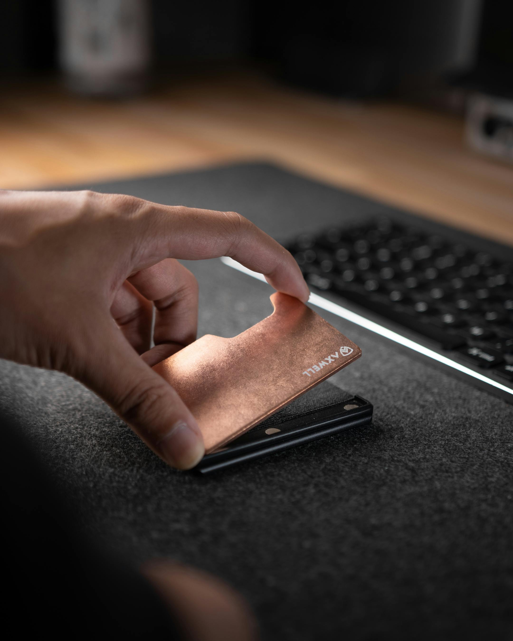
The longest measurement of the black wallet body is around 0.08 m.
